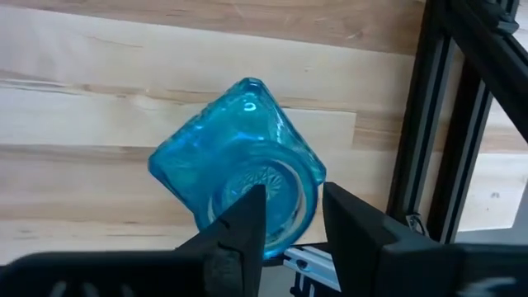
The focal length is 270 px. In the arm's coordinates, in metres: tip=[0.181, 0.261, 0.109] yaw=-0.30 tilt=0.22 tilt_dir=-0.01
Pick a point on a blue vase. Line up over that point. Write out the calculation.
Blue vase: pixel (235, 135)
Where the gripper would land: (294, 193)
Gap right in the image ≈ -0.021 m
Gap up in the image ≈ 0.021 m
Image right, in the arm's axes = (cos(yaw), sin(yaw)) = (cos(-0.30), sin(-0.30)) = (0.955, -0.296)
Image up, in the arm's axes = (-sin(yaw), cos(yaw)) = (0.296, 0.955)
Move = gap right × image right + gap up × image up = -0.021 × (0.955, -0.296) + 0.021 × (0.296, 0.955) = (-0.014, 0.026) m
New position = tip + move = (0.181, 0.261) + (-0.014, 0.026) = (0.167, 0.287) m
Distance to move = √((-0.014)² + 0.026²) = 0.030 m
Lined up before the move (within 0.02 m)? 0.030 ≥ 0.02, so no
